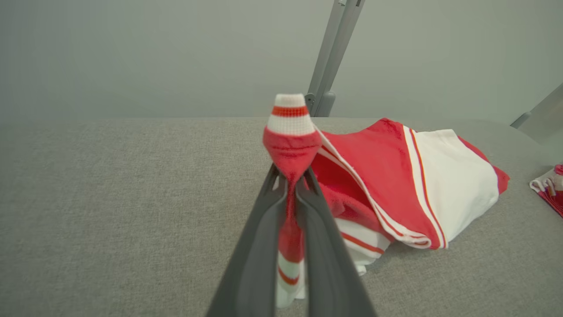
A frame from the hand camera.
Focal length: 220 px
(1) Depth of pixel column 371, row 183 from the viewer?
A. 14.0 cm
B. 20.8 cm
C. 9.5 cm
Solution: B.
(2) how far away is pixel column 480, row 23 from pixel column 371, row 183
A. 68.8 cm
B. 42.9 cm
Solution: A.
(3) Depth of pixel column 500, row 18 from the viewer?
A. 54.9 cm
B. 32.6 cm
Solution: A.
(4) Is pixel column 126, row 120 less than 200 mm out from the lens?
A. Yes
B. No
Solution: B.
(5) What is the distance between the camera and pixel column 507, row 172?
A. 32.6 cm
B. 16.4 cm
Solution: A.
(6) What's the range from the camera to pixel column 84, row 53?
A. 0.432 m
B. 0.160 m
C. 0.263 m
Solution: A.
